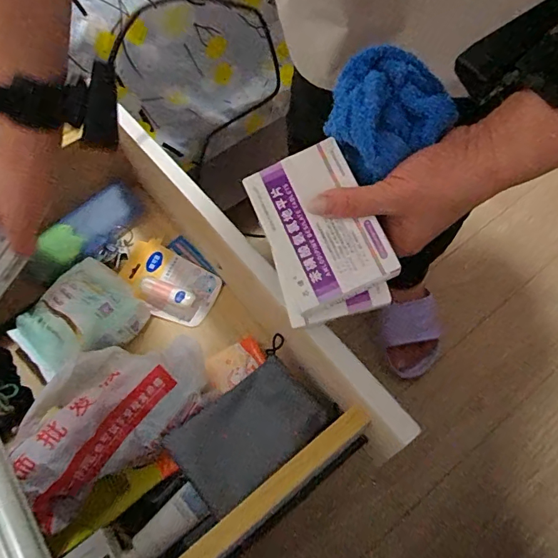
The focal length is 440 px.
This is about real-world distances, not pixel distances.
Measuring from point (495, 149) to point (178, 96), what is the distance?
466 millimetres

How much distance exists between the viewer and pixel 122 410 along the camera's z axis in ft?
1.182

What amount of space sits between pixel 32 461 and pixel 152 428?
0.087m

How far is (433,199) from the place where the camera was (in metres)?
0.274

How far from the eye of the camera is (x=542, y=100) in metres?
0.241

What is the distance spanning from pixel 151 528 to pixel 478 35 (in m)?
0.507

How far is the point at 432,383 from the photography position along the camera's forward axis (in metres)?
0.741

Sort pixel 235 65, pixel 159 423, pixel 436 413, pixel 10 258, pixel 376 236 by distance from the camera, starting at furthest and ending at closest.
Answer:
pixel 436 413 → pixel 235 65 → pixel 10 258 → pixel 159 423 → pixel 376 236

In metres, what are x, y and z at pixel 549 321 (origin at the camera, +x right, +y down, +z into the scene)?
(0.470, 0.075, 0.762)

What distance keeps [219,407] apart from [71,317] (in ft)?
0.566

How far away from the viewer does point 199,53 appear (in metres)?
0.575

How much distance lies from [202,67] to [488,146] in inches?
17.97

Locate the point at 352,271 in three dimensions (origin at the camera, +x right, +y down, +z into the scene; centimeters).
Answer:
(4.9, -0.5, 29.1)

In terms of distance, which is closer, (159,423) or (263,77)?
(159,423)

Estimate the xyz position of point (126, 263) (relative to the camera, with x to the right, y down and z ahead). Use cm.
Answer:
(-17.4, -1.7, 50.0)

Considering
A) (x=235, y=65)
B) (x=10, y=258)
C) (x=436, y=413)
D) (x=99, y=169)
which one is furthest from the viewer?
(x=436, y=413)

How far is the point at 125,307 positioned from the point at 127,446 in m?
0.138

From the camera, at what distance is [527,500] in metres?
0.642

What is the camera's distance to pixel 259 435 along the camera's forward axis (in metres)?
0.368

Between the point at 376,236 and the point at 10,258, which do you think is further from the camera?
the point at 10,258

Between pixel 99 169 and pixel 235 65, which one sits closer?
pixel 99 169

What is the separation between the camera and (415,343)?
0.733 metres

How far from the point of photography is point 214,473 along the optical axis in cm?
35.5
